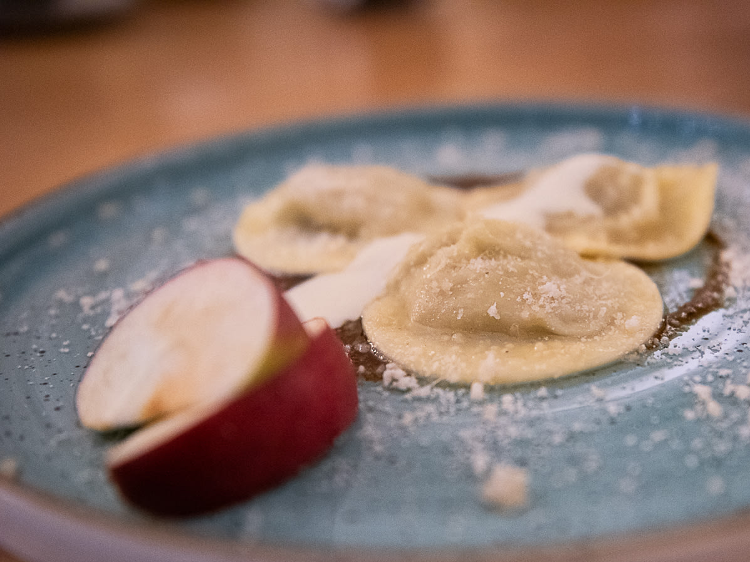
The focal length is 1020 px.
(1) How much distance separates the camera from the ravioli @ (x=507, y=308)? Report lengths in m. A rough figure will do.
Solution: 0.26
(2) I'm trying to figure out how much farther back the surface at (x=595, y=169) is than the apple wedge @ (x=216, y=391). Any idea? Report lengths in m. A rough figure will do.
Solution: 0.12
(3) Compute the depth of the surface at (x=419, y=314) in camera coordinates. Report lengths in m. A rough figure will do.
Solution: 0.26
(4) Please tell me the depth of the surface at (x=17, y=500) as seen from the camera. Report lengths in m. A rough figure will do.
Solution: 0.19
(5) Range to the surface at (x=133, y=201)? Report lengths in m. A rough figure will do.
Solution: 0.34
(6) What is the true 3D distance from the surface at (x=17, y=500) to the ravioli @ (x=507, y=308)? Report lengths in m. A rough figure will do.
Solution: 0.12
